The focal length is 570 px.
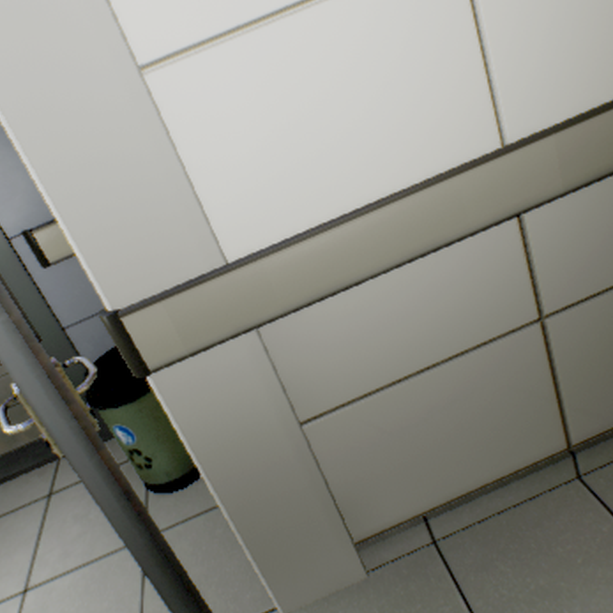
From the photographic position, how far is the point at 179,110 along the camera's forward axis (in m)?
1.16

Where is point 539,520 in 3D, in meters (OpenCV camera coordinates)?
(0.70, 0.63, 1.84)

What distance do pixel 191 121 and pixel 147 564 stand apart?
1107mm

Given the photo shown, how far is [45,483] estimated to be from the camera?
9.20 ft

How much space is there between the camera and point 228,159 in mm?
1235

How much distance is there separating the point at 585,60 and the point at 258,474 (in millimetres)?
1338

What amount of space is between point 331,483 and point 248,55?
1.20 metres

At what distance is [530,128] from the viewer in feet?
4.50

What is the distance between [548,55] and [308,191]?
2.12 feet

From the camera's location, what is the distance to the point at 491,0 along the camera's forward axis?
1.21 meters

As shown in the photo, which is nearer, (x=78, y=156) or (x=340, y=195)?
(x=78, y=156)

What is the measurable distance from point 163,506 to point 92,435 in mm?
1245

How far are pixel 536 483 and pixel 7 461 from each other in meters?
2.57

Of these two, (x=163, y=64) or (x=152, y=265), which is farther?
(x=152, y=265)

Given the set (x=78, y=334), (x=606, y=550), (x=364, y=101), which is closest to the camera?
(x=364, y=101)

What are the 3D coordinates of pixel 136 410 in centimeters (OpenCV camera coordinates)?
(-67, 39, 224)

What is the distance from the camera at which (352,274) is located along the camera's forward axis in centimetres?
138

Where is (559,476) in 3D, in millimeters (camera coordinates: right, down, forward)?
(783, 515, 1893)

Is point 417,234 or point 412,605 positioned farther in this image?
point 412,605

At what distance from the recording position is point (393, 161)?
133 centimetres

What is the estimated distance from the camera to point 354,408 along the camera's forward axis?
5.32ft

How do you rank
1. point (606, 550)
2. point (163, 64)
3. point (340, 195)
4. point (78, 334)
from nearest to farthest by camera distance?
1. point (163, 64)
2. point (340, 195)
3. point (606, 550)
4. point (78, 334)

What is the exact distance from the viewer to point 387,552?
1867mm
